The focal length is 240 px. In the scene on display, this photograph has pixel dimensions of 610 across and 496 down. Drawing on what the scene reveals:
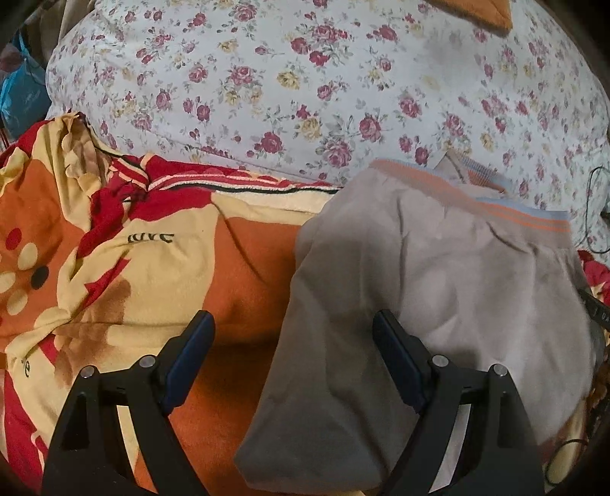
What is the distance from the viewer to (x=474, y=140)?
0.663 ft

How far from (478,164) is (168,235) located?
344mm

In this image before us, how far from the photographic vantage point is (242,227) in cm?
20.8

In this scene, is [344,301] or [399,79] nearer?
[344,301]

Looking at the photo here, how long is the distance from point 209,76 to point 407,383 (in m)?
0.330

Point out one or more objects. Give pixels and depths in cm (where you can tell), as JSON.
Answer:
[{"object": "white floral quilt", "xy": [324, 76], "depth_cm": 20.6}, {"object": "black cable", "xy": [588, 196]}, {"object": "orange cushion", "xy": [480, 15]}, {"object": "blue bag", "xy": [19, 99]}]

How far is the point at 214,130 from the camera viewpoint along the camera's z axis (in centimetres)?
24.1

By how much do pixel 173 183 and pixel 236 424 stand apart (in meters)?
0.258

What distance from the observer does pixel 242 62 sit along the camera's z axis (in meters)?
0.209

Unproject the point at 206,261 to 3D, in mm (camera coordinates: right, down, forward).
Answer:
(-69, 10, 176)

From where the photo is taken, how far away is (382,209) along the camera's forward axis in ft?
0.521

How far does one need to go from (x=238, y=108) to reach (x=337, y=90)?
0.366 ft

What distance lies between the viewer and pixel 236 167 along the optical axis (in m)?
0.266

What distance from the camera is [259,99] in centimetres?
22.2

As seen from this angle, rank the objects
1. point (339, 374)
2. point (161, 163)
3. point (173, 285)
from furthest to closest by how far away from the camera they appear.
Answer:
1. point (161, 163)
2. point (173, 285)
3. point (339, 374)

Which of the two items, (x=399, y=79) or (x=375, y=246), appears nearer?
(x=375, y=246)

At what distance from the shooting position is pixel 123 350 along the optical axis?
0.115m

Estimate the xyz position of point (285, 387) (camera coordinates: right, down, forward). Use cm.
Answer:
(-0.4, 6.1, 9.2)
